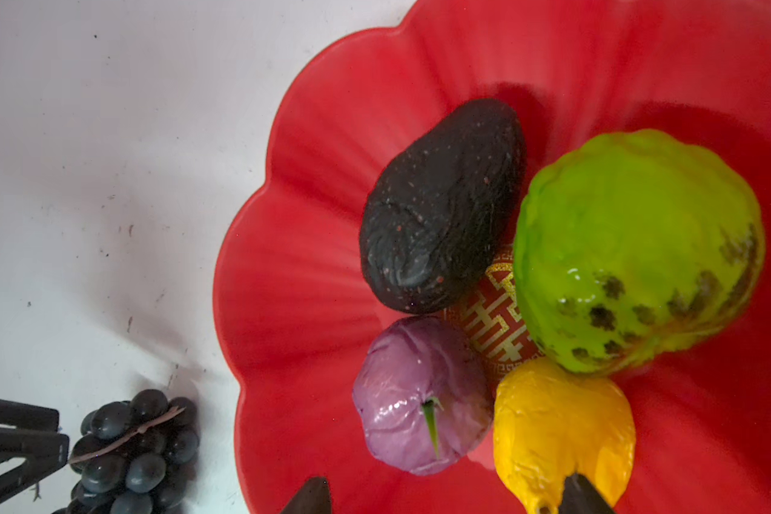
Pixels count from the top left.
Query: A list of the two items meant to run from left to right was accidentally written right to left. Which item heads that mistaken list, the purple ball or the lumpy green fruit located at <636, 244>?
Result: the lumpy green fruit
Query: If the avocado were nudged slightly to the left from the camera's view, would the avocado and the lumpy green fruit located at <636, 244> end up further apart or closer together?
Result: further apart
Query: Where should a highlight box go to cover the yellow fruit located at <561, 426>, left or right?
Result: right
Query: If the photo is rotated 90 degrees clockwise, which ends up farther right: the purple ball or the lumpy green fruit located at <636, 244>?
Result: the lumpy green fruit
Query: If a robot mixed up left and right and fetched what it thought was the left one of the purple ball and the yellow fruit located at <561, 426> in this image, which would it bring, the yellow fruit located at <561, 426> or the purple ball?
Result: the yellow fruit
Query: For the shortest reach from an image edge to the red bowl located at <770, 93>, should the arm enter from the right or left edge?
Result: right
